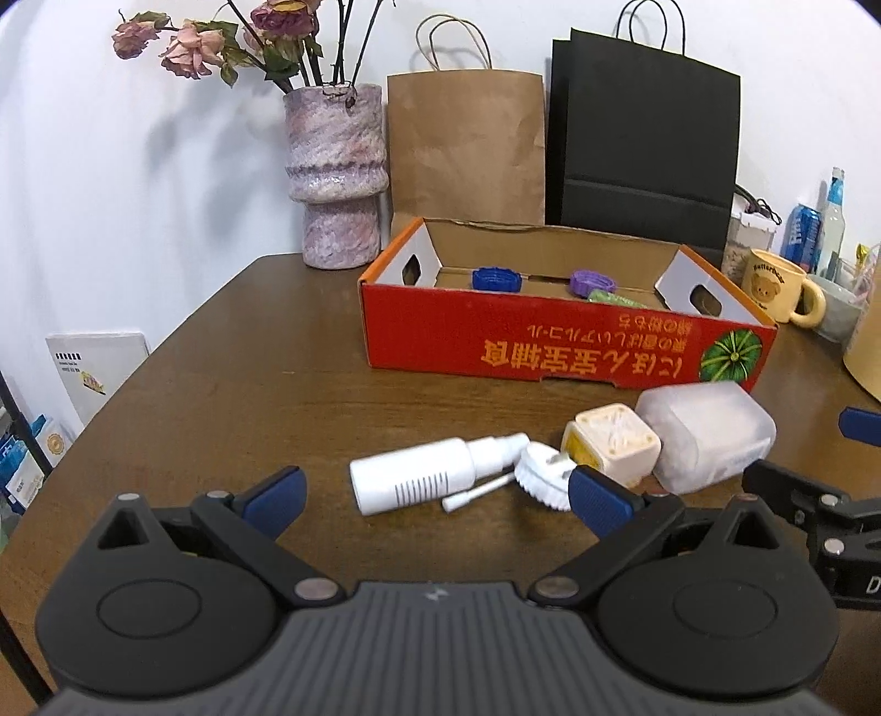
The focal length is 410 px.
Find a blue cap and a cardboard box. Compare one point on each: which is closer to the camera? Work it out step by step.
Blue cap: pixel (484, 279), depth ≈ 42.7 cm
Cardboard box: pixel (427, 319), depth ≈ 28.8 cm
Depths: 28.8 < 42.7
Closer: cardboard box
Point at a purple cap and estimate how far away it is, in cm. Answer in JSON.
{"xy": [598, 279], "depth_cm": 44.0}
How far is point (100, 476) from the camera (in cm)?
20.6
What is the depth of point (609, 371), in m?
0.29
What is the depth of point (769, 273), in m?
0.41
